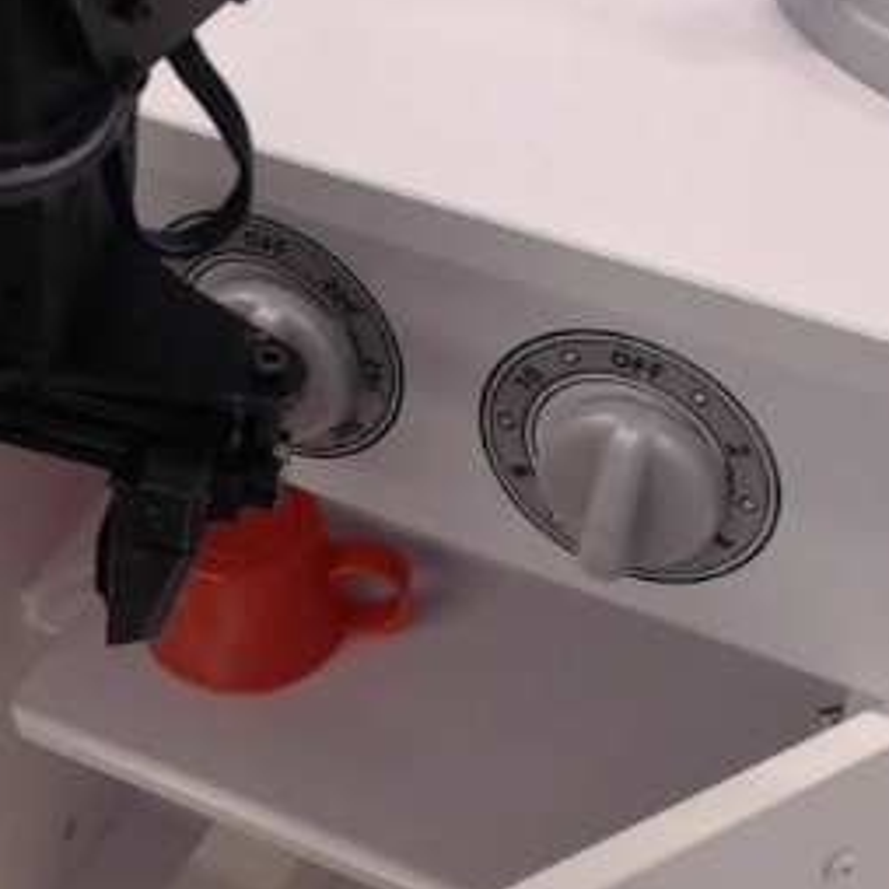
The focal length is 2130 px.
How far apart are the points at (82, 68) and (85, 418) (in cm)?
7.5
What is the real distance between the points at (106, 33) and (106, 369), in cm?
6.6
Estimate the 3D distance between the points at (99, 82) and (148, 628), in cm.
11.4
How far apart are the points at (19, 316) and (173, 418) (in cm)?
3.3
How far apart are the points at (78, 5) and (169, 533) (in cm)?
10.3
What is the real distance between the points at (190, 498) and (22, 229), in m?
0.055
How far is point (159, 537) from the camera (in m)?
0.348
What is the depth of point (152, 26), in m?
0.285
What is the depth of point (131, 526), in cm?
34.8
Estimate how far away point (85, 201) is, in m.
0.319
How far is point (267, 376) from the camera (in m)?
0.332
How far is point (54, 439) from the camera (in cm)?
35.1
